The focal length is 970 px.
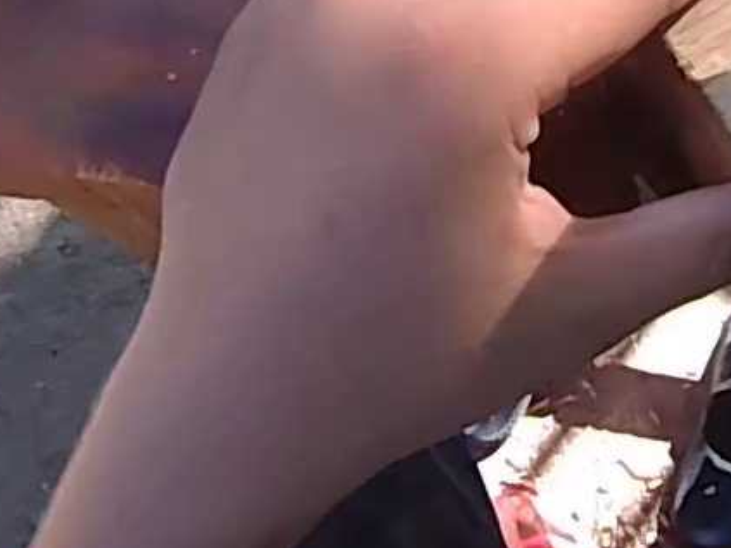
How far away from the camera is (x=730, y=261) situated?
17.6 cm

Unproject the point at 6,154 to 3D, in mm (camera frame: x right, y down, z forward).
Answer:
(-81, -29, 235)

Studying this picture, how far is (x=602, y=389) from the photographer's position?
3.492ft

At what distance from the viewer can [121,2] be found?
0.773 feet

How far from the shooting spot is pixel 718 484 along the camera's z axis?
996mm

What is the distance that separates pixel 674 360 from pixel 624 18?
3.110ft

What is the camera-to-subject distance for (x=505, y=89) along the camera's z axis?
15.3 cm

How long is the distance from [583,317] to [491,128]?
0.042 metres

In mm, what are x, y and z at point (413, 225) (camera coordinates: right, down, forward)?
(9, -8, 160)

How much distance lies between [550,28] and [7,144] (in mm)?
135

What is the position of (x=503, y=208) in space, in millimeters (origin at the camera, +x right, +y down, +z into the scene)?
(24, -11, 163)

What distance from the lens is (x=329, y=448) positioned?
0.184m

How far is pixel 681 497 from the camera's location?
1.015 meters

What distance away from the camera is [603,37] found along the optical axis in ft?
0.528

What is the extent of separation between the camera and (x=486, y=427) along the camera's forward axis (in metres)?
1.045
